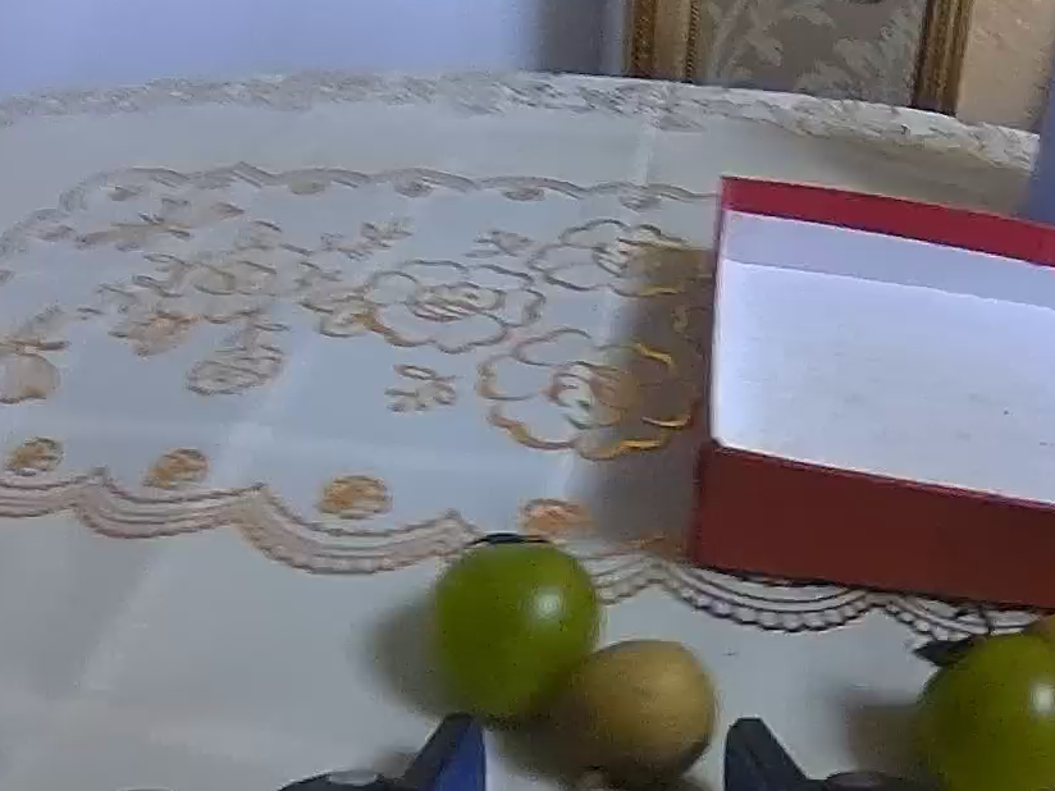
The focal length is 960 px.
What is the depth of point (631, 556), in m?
0.227
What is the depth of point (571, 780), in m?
0.174
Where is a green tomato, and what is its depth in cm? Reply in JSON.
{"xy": [515, 609], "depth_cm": 17.5}
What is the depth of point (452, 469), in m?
0.251
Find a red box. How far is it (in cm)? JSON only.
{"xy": [1021, 414], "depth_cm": 28.8}
